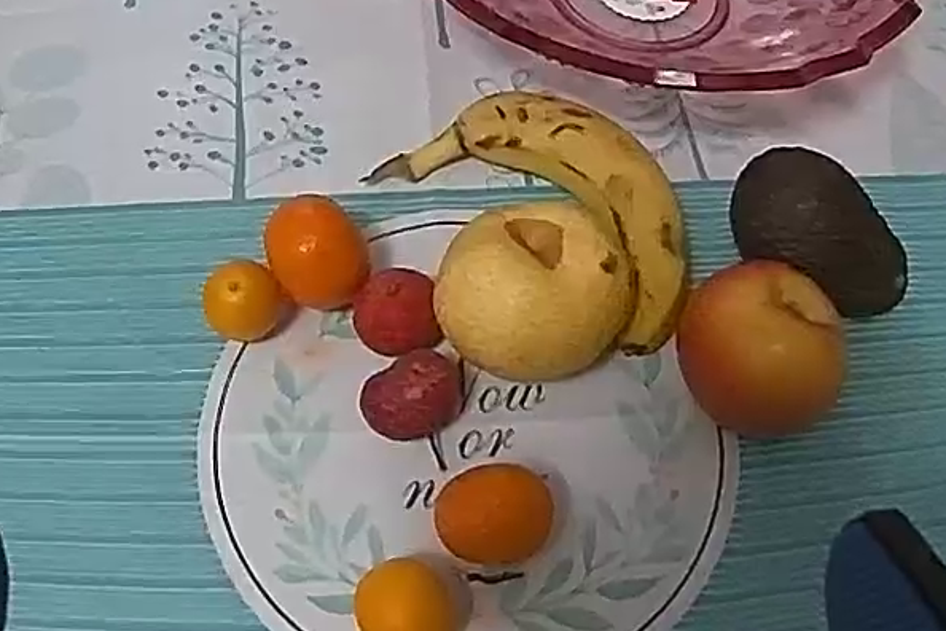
- Going by the picture, should the red apple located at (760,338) be shifted right or left to make it less off-centre?
- Left
- To drag the red apple away from the banana, should I pull it rightward in the picture?
- Yes
- A graduated filter darkens the photo progressively toward its top edge. Which of the banana or the red apple gets darkened more?
- The banana
